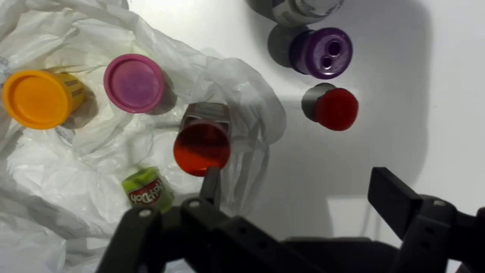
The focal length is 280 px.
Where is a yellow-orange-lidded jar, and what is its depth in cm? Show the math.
Location: (36, 99)
Opposite edges: (44, 69), (44, 129)
Span in the image = 129 - 69 = 60 px
Real span ≈ 5.2 cm
Distance = focal length * real span / span in the image = 280 * 5.2 / 60 = 24.3 cm
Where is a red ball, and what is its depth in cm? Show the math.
Location: (336, 109)
Opposite edges: (318, 99), (356, 118)
Span in the image = sqrt((356 - 318)^2 + (118 - 99)^2) = 42 px
Real span ≈ 4.3 cm
Distance = focal length * real span / span in the image = 280 * 4.3 / 42 = 28.7 cm
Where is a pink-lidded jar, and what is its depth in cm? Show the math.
Location: (133, 83)
Opposite edges: (104, 83), (165, 83)
Span in the image = 165 - 104 = 61 px
Real span ≈ 5.1 cm
Distance = focal length * real span / span in the image = 280 * 5.1 / 61 = 23.4 cm
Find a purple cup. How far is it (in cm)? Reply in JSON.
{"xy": [322, 53], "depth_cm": 24.8}
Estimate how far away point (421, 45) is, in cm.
31.4
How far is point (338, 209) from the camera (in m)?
0.377
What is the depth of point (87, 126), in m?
0.291
